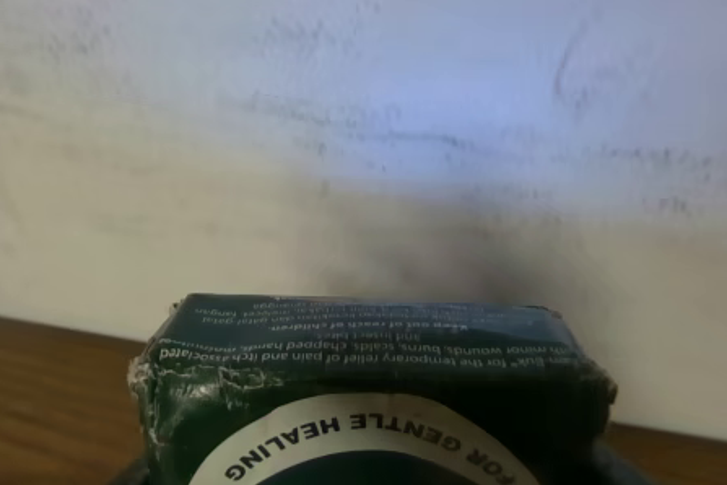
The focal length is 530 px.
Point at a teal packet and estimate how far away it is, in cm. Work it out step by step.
Position in the image: (373, 430)
Endpoints: (145, 433), (591, 445)
Size in the image = √((591 - 145)² + (445 - 433)²) = 446 px
Actual size ≈ 6.1 cm
Depth = focal length × actual size / size in the image = 530 × 6.1 / 446 = 7.2 cm
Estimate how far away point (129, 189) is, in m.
0.189
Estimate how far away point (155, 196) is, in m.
0.189
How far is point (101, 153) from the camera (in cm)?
17.8
